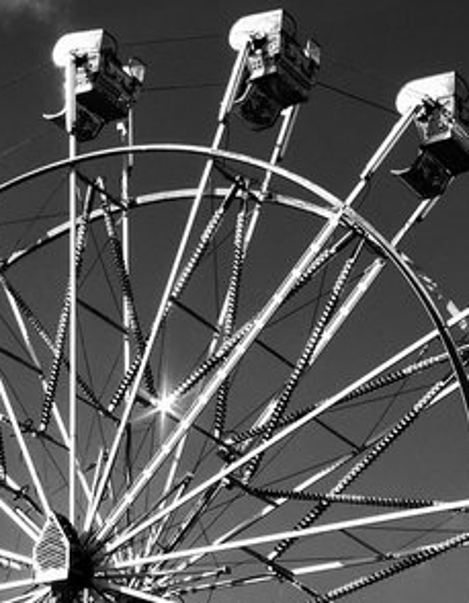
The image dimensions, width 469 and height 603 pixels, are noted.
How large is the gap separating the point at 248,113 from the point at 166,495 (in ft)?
16.3

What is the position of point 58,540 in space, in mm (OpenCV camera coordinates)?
(-1913, 2588, 19678)

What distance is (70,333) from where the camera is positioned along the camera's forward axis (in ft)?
71.4

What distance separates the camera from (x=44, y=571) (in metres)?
19.6

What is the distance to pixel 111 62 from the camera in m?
23.6

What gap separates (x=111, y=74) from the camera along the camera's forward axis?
77.4ft

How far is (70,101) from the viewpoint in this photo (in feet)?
77.3

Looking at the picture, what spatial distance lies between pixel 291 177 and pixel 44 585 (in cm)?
517

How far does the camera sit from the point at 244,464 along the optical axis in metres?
20.0

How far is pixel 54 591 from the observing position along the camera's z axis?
19.6m

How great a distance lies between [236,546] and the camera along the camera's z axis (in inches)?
779

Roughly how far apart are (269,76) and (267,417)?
4.22 meters

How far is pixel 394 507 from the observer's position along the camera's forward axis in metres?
20.3

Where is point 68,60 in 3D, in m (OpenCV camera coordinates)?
(-2.13, -3.06, 23.63)

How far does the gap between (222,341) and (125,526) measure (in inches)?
98.9

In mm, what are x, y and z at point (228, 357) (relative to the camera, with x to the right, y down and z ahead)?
(-71, 654, 21275)

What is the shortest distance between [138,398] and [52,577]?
4.37 m

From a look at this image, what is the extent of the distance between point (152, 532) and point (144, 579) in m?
1.14
